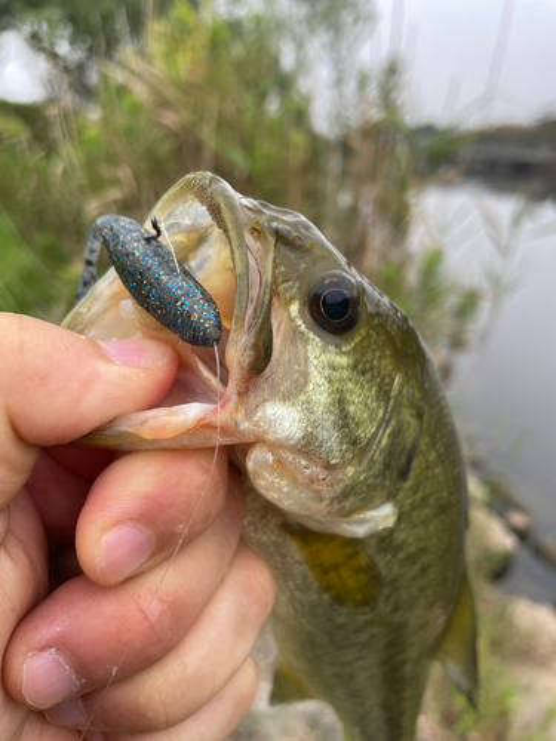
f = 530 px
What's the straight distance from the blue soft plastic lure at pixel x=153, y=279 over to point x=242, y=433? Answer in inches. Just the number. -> 1.2
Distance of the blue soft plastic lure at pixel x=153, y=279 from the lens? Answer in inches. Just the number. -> 3.6
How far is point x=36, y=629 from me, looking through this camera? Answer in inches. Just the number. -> 3.9
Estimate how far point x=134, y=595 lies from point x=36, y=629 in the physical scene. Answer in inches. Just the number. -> 0.7
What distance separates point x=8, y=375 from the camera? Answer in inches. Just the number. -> 3.5
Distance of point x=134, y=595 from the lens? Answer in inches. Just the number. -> 4.1
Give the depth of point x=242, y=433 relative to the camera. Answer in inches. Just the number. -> 3.7
